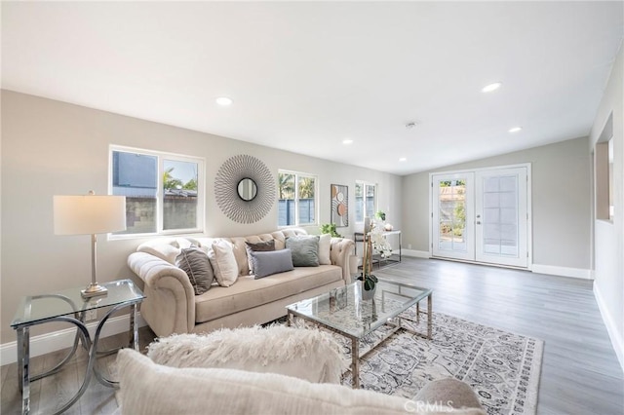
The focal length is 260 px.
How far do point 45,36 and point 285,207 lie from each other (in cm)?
308

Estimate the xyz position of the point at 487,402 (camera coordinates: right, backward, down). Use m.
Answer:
(1.10, -1.64, 1.22)

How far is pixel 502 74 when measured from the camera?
2305 mm

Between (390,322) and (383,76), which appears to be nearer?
(383,76)

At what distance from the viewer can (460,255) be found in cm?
600

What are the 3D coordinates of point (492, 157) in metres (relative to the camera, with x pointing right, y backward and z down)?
(3.87, -5.61, -1.07)

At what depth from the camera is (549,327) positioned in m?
2.66

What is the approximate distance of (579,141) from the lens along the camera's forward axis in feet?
15.3

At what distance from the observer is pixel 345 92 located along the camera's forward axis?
2.42 metres

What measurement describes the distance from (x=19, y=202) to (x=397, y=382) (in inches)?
125

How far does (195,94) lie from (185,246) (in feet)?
4.76

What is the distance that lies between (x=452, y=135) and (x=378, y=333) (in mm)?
3114

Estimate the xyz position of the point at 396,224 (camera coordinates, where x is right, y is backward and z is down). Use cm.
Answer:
(221, -688, 45)

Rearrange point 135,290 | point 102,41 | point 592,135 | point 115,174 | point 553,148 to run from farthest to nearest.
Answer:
point 553,148
point 592,135
point 115,174
point 135,290
point 102,41

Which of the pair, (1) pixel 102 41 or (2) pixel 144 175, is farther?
(2) pixel 144 175

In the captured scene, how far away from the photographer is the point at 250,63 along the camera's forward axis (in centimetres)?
191

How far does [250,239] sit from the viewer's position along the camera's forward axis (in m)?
3.30

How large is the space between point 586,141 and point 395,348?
529 cm

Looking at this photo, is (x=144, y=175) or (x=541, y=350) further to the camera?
(x=144, y=175)

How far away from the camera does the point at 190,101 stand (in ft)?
7.82

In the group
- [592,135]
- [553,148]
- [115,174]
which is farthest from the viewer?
[553,148]

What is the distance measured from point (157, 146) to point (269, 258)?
67.1 inches

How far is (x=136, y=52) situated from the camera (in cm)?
169
